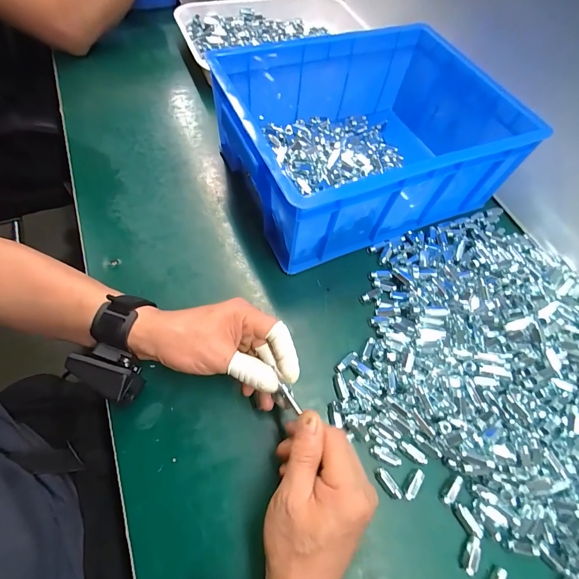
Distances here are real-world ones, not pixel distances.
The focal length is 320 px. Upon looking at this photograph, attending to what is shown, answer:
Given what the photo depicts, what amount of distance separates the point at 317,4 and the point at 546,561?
2.999ft

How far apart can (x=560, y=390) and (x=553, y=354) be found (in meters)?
0.035

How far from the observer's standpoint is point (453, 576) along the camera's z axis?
272mm

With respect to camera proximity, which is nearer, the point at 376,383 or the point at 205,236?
the point at 376,383

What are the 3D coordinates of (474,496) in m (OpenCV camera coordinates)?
(0.171, 0.192, 0.297)

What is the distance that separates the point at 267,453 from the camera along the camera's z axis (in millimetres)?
306

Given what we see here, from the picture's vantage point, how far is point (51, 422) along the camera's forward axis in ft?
1.274

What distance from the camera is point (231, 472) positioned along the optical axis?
29.5cm

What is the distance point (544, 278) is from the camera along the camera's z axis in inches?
15.18

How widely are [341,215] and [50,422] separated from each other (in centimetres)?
42.1

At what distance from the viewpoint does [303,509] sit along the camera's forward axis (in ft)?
0.732

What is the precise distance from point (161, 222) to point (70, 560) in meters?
0.383

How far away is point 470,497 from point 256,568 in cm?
20.2

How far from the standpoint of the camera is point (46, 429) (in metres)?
0.382

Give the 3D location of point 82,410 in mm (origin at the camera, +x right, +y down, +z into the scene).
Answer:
(-261, 153, 404)

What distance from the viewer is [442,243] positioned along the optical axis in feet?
1.407

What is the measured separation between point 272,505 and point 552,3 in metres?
0.687

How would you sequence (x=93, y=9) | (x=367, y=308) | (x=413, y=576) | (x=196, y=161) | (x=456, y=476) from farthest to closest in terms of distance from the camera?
(x=93, y=9), (x=196, y=161), (x=367, y=308), (x=456, y=476), (x=413, y=576)

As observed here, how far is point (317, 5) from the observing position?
0.657 metres

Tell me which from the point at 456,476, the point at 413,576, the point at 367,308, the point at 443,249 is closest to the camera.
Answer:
the point at 413,576

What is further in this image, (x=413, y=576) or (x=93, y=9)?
(x=93, y=9)

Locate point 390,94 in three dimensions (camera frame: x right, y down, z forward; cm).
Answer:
(16.9, -32.6, 53.6)

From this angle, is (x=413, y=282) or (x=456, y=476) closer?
(x=456, y=476)
